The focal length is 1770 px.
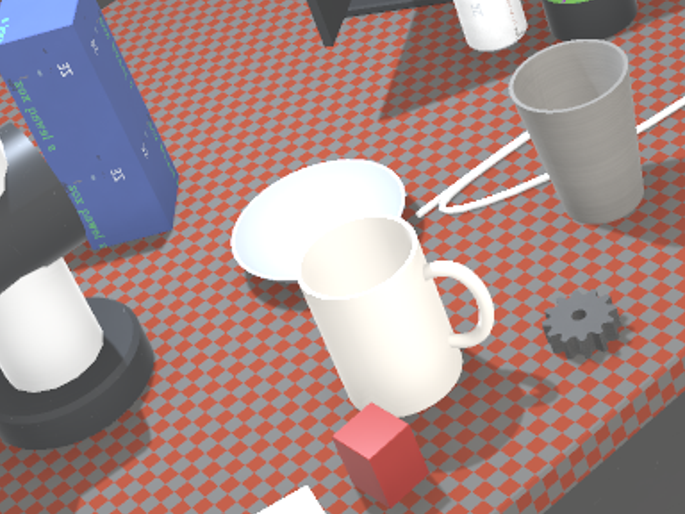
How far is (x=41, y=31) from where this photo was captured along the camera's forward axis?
131.9 centimetres

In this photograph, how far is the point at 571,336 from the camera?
1169mm

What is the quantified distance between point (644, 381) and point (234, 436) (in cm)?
28.5

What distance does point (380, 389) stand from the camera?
1173mm

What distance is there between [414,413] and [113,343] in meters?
0.242

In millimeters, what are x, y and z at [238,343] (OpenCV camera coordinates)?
(-76, 63, 1301)

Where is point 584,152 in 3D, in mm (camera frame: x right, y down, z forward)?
(167, -72, 1223)

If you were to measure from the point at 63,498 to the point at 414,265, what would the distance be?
0.305 metres

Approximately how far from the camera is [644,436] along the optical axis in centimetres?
225.9

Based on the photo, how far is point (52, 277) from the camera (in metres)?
1.236

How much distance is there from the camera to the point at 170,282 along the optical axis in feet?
4.540

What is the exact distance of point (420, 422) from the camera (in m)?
1.178

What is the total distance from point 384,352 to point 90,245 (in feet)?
1.287

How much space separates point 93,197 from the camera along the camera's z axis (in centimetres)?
141.5
